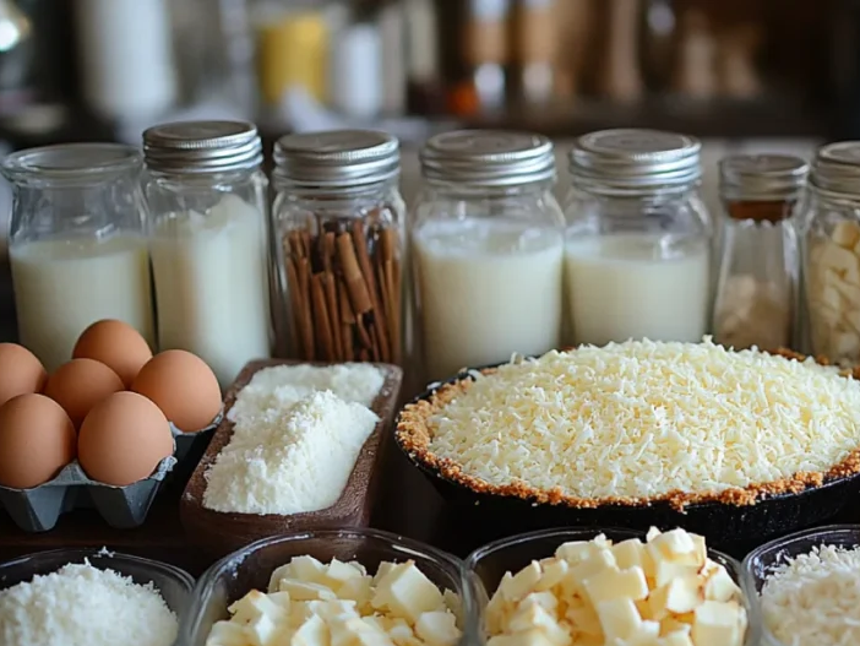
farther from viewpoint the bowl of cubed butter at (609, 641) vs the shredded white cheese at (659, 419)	The shredded white cheese
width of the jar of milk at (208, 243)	6.1 centimeters
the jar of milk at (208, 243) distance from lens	102.0 centimeters
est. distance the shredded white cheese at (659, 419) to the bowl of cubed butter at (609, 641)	16.0 centimeters
